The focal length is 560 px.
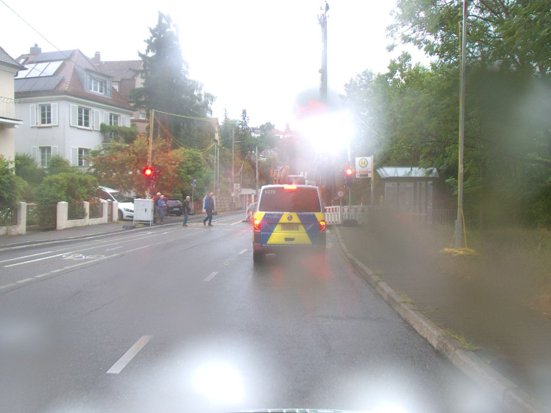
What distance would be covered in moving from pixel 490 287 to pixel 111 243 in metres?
12.3

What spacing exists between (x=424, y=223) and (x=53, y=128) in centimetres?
2976

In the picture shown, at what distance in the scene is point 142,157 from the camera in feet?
117

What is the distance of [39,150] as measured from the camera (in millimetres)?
41689

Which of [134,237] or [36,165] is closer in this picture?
[134,237]

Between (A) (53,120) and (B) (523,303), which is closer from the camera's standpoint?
(B) (523,303)

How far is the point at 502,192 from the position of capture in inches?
945

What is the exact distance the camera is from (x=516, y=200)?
22.3 m

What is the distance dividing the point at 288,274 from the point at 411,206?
50.6ft

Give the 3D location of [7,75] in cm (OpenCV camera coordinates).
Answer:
(-1478, -690, 3041)

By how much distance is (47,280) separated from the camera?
9706 mm

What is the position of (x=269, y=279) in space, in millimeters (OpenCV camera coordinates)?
(-126, 1368, 10937)

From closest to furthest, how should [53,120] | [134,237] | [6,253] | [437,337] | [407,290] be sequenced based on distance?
[437,337] → [407,290] → [6,253] → [134,237] → [53,120]

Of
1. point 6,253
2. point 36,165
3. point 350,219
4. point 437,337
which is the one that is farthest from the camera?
point 36,165

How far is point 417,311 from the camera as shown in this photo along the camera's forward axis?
712 centimetres

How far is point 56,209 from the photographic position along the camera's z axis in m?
24.3

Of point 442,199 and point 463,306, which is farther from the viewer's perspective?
point 442,199

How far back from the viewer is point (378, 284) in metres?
10.1

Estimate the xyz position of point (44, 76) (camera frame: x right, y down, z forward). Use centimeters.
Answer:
(-1793, -960, 4291)

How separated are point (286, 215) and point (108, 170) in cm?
2515

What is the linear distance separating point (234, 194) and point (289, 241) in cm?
5723

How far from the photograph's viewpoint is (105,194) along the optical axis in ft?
95.3

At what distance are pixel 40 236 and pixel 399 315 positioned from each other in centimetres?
1584
